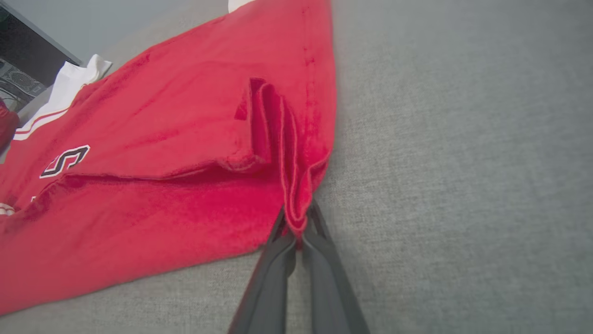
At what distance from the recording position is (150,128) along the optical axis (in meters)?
0.171

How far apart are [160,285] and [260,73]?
14.3 cm

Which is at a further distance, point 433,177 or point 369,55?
point 369,55

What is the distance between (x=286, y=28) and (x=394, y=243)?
0.160m

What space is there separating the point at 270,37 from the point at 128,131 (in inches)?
5.30

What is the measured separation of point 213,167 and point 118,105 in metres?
0.161

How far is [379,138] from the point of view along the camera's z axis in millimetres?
108

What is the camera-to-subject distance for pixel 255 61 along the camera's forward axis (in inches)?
6.25

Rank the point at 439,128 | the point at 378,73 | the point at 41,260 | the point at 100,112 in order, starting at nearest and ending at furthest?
the point at 439,128 < the point at 378,73 < the point at 41,260 < the point at 100,112

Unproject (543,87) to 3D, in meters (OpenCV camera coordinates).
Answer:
(0.106, -0.042, 0.092)

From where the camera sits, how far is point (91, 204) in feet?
0.561

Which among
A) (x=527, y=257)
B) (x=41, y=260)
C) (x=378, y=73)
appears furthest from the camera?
(x=41, y=260)

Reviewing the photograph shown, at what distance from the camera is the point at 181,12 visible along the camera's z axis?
283 mm

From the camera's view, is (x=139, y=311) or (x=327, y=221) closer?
(x=327, y=221)

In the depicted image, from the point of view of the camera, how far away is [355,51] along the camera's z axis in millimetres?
133

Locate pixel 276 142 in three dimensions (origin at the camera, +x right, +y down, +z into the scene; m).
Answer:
(-0.010, -0.023, 0.118)

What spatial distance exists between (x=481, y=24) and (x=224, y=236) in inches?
6.82

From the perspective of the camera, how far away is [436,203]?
0.091 metres

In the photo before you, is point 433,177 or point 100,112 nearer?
point 433,177

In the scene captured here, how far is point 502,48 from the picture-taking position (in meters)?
0.105

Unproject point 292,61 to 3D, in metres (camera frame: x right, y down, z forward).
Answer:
(-0.002, -0.080, 0.146)

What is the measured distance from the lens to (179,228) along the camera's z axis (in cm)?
13.4
